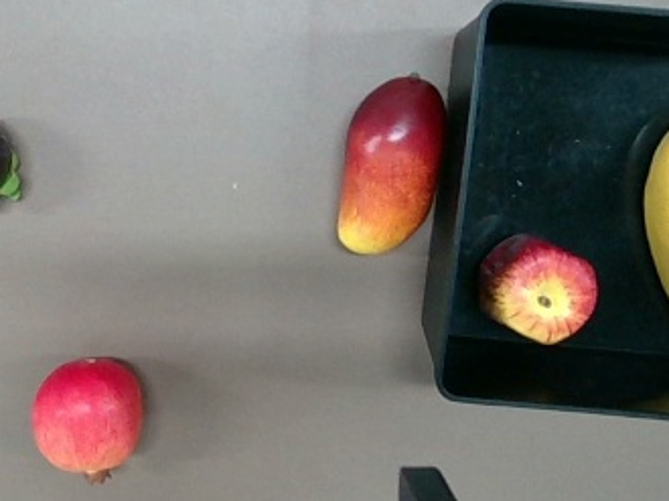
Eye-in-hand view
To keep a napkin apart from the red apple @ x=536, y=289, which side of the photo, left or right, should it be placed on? Left
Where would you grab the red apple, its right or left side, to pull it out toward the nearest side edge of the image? Right
